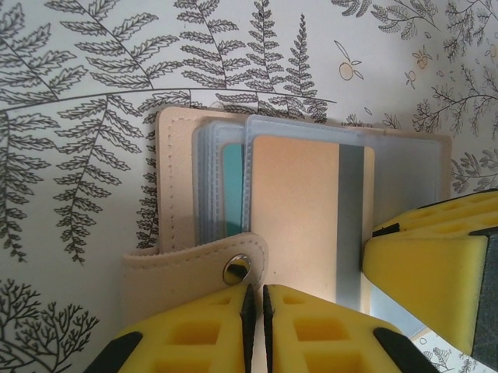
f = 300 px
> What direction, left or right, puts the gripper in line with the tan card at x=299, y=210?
right
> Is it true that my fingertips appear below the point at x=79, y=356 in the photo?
no
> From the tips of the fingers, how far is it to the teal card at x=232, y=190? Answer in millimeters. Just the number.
34
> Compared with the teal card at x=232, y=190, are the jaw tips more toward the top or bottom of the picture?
bottom
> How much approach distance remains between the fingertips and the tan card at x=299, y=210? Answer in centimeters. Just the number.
2.1
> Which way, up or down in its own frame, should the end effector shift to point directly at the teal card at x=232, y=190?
up
